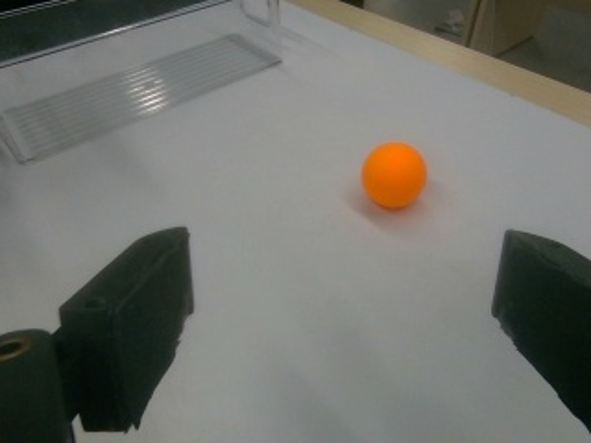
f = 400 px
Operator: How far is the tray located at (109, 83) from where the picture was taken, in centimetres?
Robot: 35.0
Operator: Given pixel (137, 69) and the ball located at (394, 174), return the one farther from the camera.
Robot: pixel (137, 69)
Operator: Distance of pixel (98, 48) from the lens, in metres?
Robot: 0.322
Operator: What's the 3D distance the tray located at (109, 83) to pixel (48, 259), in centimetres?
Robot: 17.8
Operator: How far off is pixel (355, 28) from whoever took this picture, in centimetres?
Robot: 50.1
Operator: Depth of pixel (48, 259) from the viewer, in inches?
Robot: 9.6
